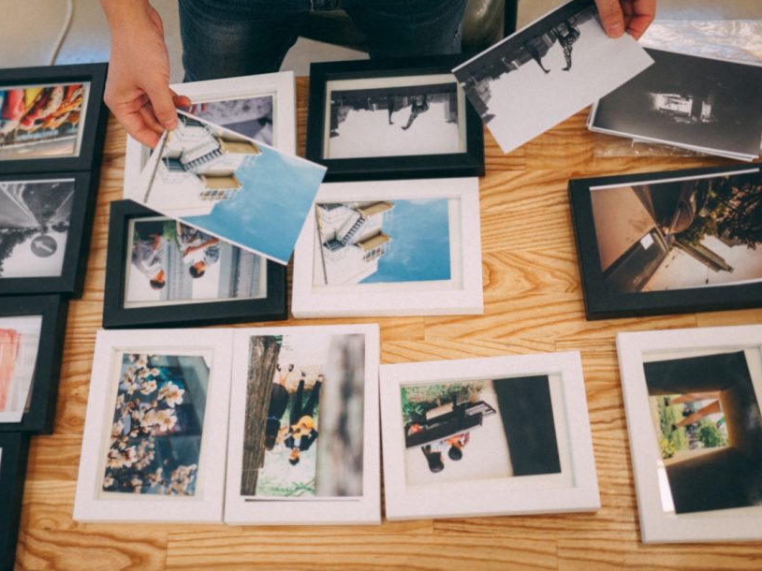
- Hey, how wide's the framed photograph @ (487, 438)? I need it in cm. Number only.
= 20.6
- In the real world, how long is the photo of cherry blossoms @ (156, 425)? I need it in cm. Number only.
= 14.6
- the photo of cherry blossoms @ (156, 425) how wide
I need it in cm. Number only.
= 9.4
